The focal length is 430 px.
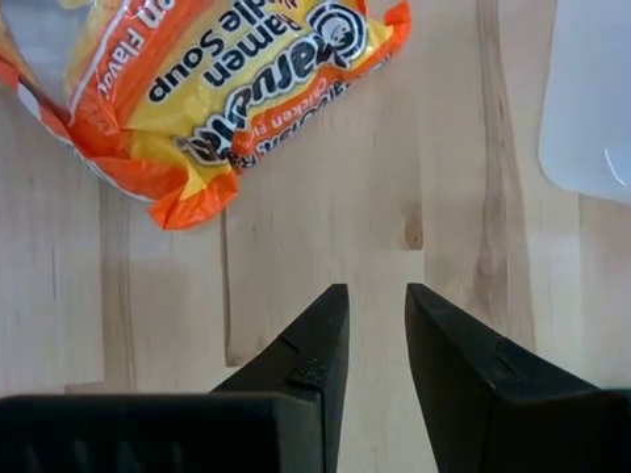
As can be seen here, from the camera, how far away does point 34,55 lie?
126 millimetres

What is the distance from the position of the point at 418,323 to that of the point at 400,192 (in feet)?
0.354

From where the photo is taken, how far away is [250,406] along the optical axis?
1.40 inches

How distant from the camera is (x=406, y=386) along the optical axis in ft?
0.615

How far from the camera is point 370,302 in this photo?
0.184 metres

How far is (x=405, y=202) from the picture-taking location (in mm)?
188

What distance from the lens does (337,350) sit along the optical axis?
2.95 inches

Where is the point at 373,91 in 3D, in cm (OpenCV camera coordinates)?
(2.6, -6.4, 18.6)

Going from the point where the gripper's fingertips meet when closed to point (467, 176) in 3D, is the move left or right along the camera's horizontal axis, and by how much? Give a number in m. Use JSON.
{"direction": "right", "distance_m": 0.052}

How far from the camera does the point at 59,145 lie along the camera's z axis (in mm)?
161

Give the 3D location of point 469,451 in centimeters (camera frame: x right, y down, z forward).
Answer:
(2.4, 3.4, 6.5)

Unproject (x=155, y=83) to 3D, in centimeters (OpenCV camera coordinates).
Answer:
(-4.7, -4.5, 12.9)

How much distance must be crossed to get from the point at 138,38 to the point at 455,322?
0.120 metres

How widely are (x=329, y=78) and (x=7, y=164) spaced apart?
0.118m

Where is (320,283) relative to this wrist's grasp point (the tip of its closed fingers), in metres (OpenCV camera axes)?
(-0.016, 0.001, 0.072)

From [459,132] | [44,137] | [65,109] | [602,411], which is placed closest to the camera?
[602,411]

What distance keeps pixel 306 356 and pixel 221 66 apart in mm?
95

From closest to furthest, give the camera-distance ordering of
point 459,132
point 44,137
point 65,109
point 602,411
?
point 602,411
point 65,109
point 44,137
point 459,132

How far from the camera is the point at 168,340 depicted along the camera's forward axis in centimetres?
16.8

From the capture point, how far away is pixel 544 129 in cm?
20.0

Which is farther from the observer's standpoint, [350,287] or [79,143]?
[350,287]

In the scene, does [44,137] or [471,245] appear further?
[471,245]

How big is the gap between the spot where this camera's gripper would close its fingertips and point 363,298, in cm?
7.6

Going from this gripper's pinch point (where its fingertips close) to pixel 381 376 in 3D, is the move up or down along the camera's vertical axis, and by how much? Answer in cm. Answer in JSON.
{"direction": "down", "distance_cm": 4.3}

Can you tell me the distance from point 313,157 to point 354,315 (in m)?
0.070

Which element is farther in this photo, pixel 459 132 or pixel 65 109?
pixel 459 132
